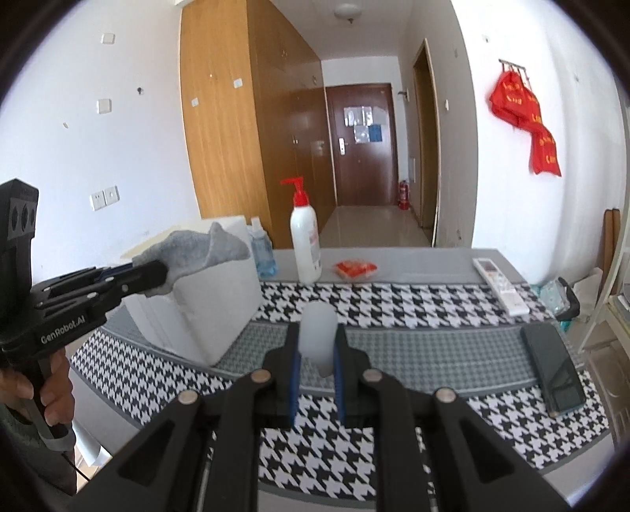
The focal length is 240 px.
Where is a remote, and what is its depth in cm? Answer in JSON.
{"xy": [500, 286], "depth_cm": 34.3}
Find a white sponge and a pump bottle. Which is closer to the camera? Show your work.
White sponge: at (317, 337), depth ≈ 9.8 cm
Pump bottle: at (305, 244), depth ≈ 43.1 cm
Comparison: 9.8 < 43.1
Closer: white sponge
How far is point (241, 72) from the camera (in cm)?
109.0
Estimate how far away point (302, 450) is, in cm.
18.9
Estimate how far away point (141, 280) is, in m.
0.14
